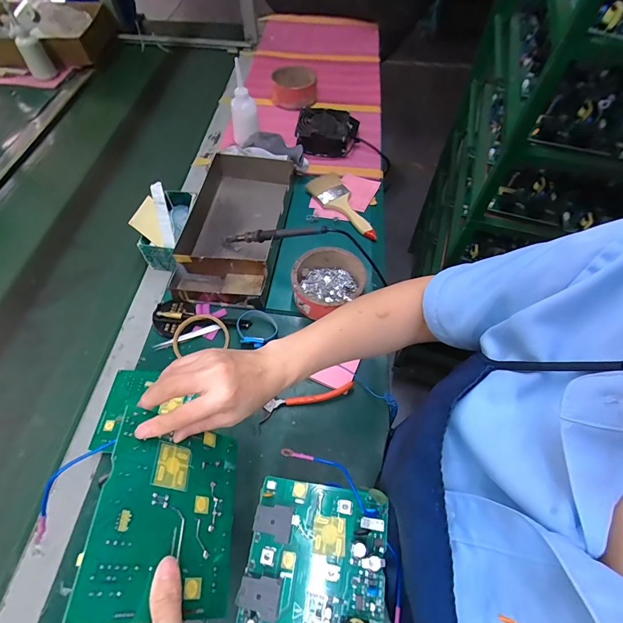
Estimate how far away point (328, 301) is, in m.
0.58
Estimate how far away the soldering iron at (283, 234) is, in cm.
61.6
